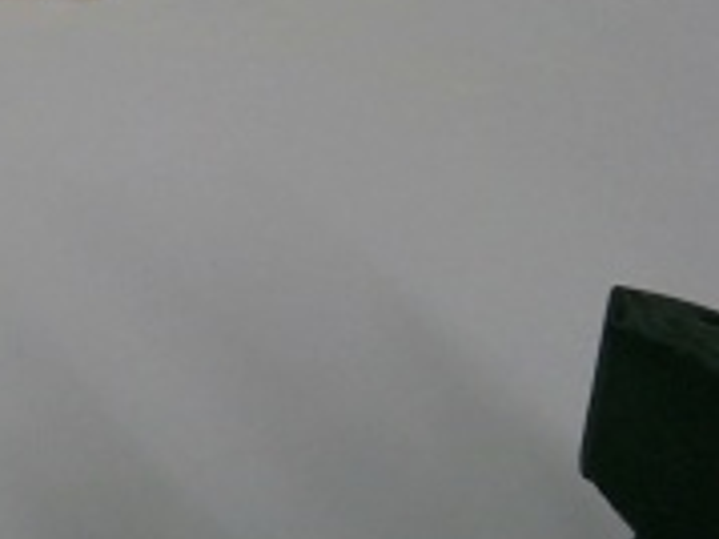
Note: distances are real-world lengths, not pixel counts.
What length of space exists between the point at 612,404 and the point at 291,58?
0.16 meters

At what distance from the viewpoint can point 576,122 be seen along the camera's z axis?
23.7 centimetres

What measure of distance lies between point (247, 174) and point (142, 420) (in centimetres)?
7.0

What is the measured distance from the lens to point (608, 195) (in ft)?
0.72

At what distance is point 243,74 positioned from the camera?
23.3 centimetres

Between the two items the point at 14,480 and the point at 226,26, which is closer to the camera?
the point at 14,480

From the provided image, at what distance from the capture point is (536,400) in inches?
7.05

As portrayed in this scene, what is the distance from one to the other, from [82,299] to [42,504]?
0.05 meters

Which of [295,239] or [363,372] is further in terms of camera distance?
[295,239]

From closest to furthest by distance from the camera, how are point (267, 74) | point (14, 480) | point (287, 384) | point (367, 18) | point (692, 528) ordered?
1. point (692, 528)
2. point (14, 480)
3. point (287, 384)
4. point (267, 74)
5. point (367, 18)

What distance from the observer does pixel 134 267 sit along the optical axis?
0.19 meters

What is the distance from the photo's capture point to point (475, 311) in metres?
0.19

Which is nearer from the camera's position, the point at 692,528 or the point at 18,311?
the point at 692,528

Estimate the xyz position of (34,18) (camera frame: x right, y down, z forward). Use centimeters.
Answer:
(-9.4, -7.3, 24.0)

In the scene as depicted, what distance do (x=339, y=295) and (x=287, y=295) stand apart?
0.01 metres

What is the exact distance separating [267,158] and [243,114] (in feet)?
0.06

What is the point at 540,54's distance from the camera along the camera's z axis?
25.3 centimetres

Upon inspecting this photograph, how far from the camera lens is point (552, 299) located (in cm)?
19.6

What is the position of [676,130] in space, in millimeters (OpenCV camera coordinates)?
(77, -35, 239)

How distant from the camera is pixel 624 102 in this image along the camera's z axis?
0.24m

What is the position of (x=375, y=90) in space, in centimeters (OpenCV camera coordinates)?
(0.3, -4.7, 23.5)

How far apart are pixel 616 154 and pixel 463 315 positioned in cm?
6.8

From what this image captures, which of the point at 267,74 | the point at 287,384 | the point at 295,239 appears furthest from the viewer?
the point at 267,74
